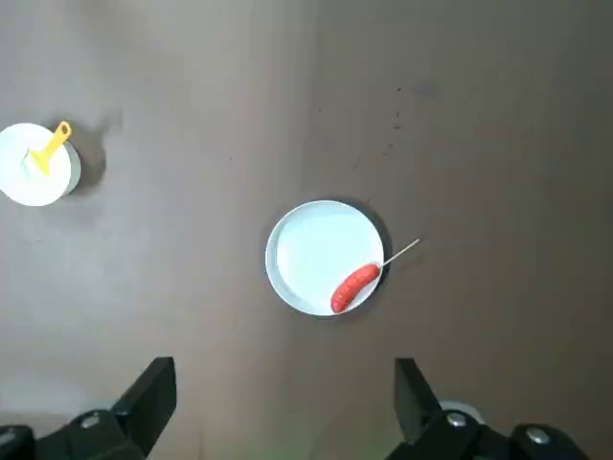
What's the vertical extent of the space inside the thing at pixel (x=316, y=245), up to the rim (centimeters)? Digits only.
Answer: 1.2
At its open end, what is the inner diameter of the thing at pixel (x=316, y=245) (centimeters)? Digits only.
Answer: 17.2
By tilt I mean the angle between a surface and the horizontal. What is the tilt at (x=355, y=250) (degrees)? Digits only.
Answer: 2
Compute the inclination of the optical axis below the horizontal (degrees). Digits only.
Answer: 81
